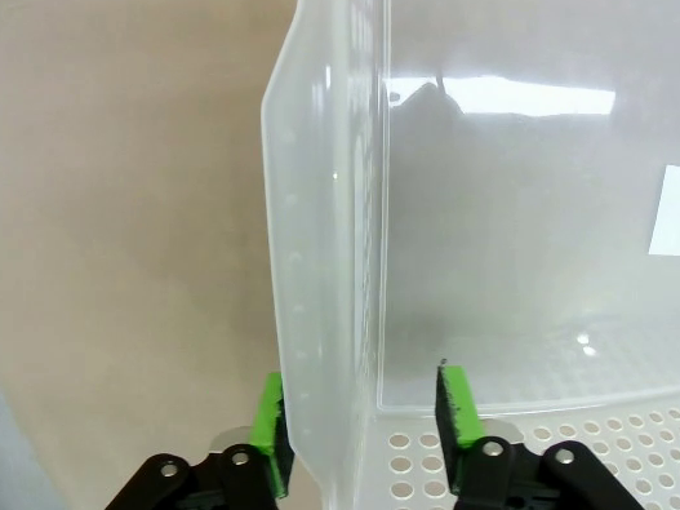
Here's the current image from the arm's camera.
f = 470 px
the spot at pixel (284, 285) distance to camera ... 81 mm
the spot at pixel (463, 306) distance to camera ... 166 mm
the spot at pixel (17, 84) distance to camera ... 140 mm
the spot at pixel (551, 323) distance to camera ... 168 mm
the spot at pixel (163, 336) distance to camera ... 180 mm
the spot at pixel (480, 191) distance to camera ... 149 mm
